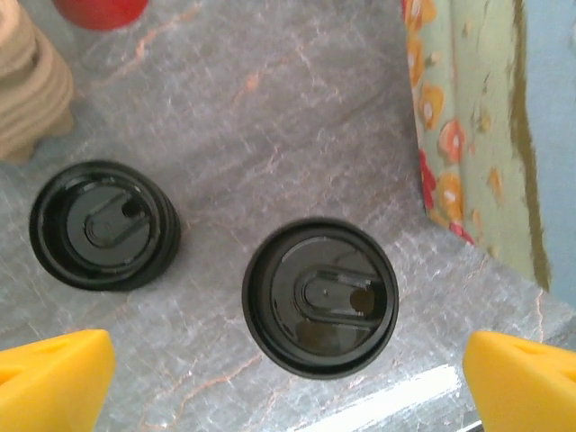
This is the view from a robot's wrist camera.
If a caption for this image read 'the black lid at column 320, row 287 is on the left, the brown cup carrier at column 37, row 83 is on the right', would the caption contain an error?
Yes.
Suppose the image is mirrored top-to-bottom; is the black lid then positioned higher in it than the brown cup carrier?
Yes.
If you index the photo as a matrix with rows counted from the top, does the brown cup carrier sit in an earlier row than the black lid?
Yes.
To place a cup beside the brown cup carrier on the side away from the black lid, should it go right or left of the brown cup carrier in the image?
Left.
